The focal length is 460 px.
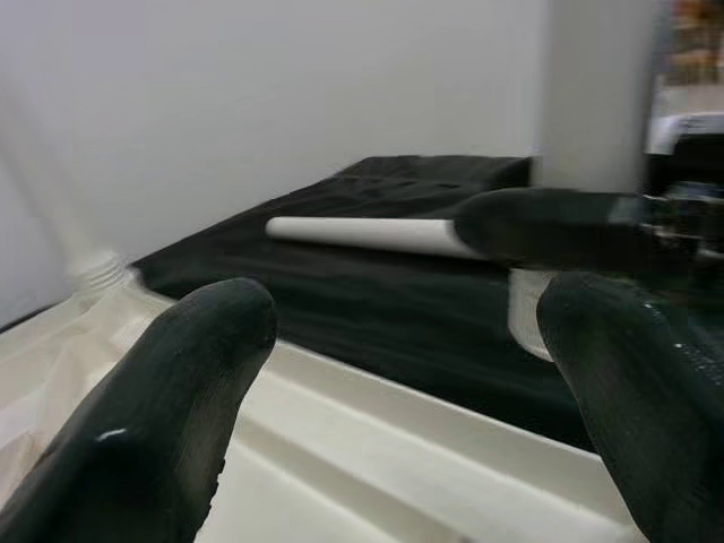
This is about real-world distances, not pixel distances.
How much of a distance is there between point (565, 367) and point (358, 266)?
30.9 cm

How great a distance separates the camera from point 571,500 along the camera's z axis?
17.9 centimetres

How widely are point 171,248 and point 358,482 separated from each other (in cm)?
39.5

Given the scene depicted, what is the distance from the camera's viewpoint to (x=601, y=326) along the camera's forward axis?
76 millimetres

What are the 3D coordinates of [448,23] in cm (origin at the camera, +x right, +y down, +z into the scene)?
(15.0, -44.7, 82.6)

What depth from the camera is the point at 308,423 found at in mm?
251

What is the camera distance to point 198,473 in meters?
0.07

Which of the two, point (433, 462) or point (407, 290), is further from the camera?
point (407, 290)

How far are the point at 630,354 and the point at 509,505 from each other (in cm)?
14.3

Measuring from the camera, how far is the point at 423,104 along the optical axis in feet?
2.70

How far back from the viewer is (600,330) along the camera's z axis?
76 mm

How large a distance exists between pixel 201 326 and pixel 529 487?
0.555 feet

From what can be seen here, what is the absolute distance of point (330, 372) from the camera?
0.886 feet

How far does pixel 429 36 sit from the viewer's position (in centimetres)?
80.6

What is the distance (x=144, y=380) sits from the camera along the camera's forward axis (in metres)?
0.06

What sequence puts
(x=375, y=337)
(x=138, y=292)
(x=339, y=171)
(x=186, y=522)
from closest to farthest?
(x=186, y=522)
(x=375, y=337)
(x=138, y=292)
(x=339, y=171)

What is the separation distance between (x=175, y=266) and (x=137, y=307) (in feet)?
0.28

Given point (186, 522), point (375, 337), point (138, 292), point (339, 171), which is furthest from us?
point (339, 171)

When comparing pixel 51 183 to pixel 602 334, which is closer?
pixel 602 334

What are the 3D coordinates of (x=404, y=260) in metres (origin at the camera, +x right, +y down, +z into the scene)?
(0.033, -0.007, 0.393)

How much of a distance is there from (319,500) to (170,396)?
17.3 centimetres

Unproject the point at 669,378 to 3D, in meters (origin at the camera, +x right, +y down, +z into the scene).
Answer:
(0.042, 0.015, 0.062)

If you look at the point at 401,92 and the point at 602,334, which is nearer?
the point at 602,334
